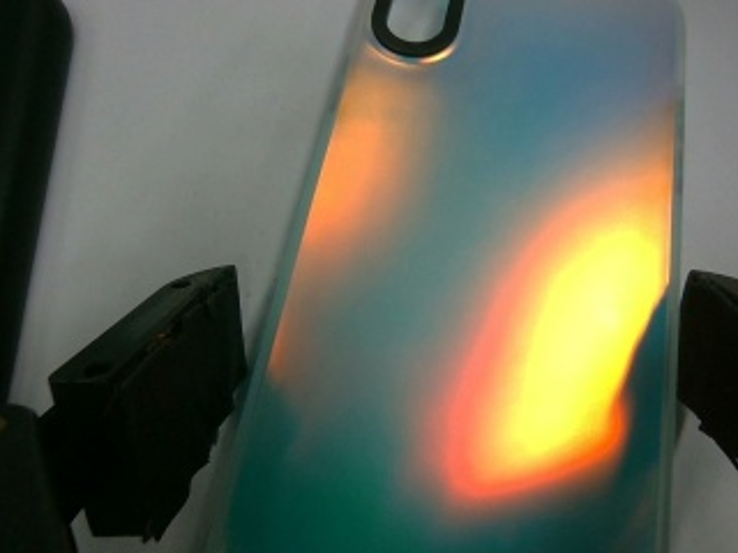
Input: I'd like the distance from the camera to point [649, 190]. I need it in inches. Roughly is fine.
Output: 4
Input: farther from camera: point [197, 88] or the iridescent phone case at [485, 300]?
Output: point [197, 88]
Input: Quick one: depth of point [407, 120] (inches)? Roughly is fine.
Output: 4
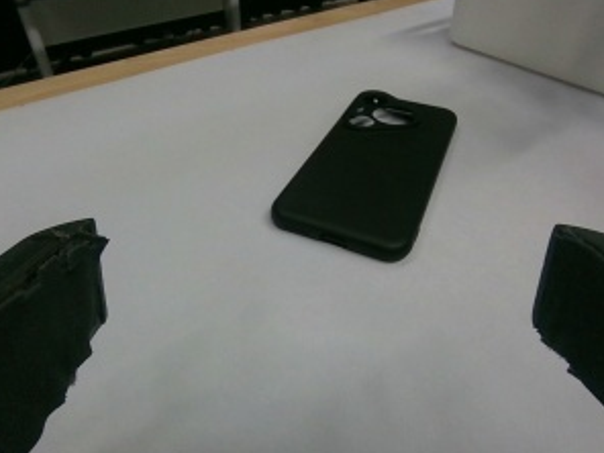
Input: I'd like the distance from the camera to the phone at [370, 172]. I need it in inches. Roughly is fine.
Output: 10
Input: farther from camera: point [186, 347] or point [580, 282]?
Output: point [186, 347]
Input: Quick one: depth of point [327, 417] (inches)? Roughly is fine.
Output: 6
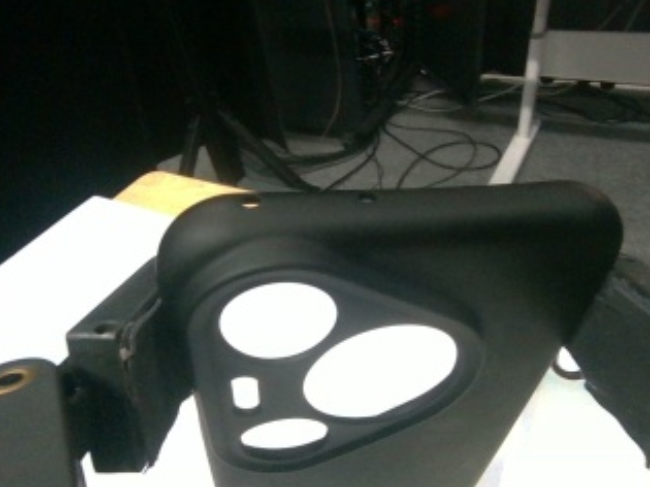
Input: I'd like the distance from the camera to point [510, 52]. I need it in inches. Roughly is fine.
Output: 70
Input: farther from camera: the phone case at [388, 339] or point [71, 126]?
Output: point [71, 126]
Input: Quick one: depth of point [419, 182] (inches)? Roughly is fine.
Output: 62
